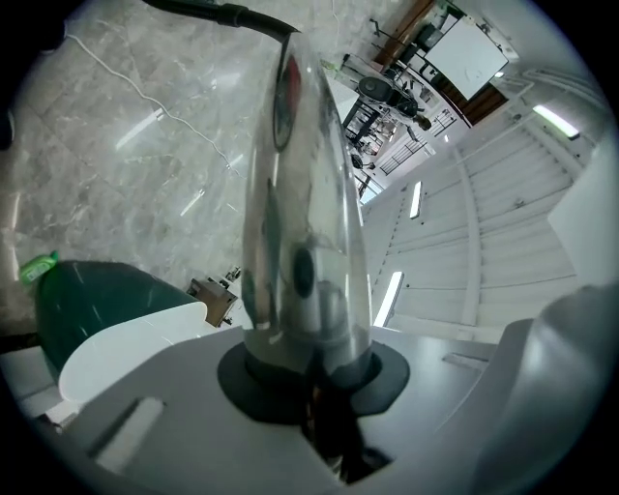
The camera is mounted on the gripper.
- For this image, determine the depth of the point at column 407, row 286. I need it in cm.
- Depth: 212.3 centimeters.
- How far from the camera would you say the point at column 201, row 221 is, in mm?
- 1439 millimeters.
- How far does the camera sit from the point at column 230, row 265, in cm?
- Looks like 383.8 centimeters.
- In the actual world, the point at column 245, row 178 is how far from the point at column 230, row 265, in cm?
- I get 294.0 centimeters.
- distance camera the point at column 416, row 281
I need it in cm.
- 202.4 centimeters from the camera.
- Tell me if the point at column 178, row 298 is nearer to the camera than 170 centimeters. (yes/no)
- Yes.
